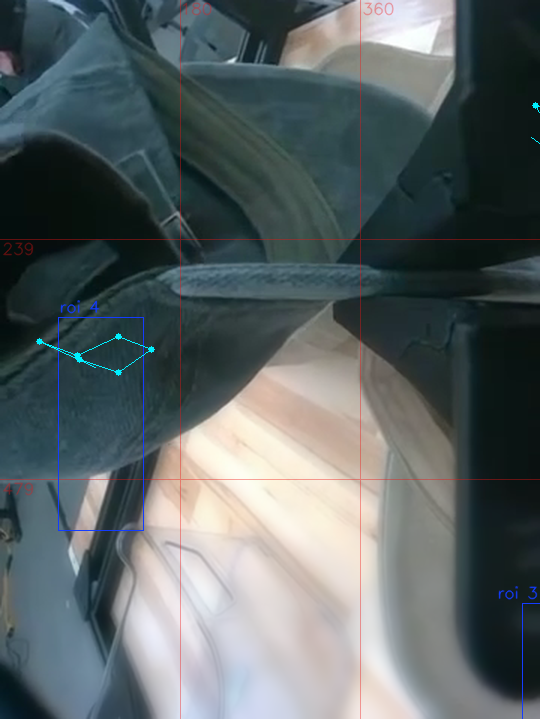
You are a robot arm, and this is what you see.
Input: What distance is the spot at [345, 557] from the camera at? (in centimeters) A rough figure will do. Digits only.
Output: 34
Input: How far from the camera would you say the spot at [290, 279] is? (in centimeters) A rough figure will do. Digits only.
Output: 8
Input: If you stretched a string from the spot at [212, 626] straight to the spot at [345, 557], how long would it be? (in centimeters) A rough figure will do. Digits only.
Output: 10
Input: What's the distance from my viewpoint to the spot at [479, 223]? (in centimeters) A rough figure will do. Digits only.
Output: 6
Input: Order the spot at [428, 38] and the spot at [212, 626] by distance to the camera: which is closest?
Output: spot at [212, 626]
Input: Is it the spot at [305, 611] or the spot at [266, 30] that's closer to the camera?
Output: spot at [305, 611]
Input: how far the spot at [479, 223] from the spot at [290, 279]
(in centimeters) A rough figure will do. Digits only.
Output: 3
